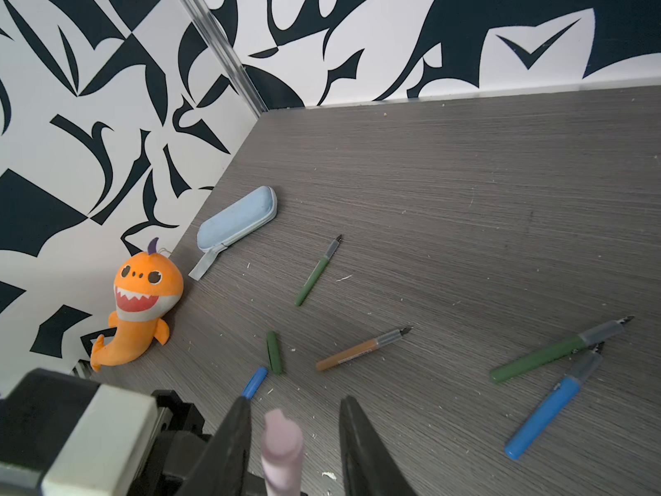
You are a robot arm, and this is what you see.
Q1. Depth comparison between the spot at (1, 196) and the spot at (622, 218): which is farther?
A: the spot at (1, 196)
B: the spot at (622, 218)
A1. A

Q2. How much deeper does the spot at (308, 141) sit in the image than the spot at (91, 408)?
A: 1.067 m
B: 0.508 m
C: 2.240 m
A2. B

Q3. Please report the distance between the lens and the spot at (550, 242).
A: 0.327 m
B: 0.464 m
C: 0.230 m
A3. A

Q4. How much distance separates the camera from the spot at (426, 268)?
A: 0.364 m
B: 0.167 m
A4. A

